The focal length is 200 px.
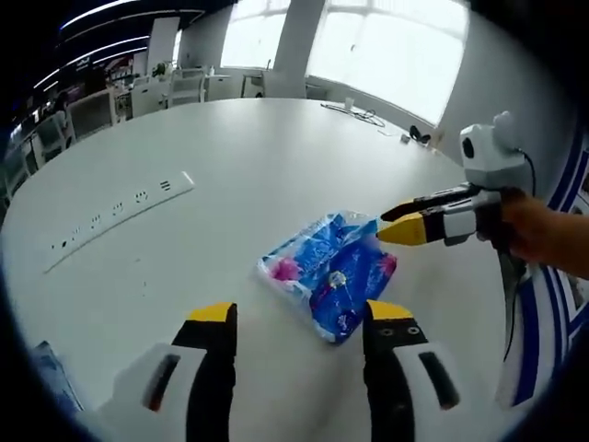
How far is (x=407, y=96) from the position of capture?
1.483 metres

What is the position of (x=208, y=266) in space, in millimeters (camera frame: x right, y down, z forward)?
(-88, 45, 167)

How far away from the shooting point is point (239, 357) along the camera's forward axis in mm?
116

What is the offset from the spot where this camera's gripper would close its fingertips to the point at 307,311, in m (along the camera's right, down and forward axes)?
(0.009, 0.021, 0.014)

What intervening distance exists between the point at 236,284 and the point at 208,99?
3100 mm

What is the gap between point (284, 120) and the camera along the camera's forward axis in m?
0.571

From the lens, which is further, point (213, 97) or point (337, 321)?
point (213, 97)

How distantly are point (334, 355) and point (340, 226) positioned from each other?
0.144m

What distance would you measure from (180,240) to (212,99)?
3070 millimetres

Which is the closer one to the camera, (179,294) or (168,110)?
(179,294)

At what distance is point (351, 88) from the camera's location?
1.794 metres

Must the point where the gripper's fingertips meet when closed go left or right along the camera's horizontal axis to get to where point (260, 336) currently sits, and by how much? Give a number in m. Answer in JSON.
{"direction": "left", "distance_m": 0.029}

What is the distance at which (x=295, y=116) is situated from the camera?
0.643 m

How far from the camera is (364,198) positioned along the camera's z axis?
31.8cm

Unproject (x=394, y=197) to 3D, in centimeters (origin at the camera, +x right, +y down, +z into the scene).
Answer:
(18.6, -4.2, 34.9)

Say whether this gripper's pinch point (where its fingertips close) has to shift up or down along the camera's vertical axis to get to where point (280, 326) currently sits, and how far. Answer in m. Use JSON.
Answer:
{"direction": "down", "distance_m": 0.039}

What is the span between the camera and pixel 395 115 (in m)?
1.643

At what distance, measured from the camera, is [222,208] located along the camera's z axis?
227mm

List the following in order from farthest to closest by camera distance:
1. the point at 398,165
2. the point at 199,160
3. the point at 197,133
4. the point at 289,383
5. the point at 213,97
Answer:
1. the point at 213,97
2. the point at 398,165
3. the point at 197,133
4. the point at 199,160
5. the point at 289,383

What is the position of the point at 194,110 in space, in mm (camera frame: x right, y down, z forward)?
(-375, -385, 538)

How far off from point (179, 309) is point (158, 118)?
0.644 m

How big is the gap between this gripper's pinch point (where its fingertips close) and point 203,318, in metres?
0.063

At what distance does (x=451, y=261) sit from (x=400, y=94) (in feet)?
6.681

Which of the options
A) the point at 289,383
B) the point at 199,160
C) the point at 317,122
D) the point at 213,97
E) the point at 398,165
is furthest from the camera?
the point at 213,97

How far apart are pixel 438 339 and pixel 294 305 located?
0.177m

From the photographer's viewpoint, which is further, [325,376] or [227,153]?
[227,153]

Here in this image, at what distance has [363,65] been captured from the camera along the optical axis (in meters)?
1.590
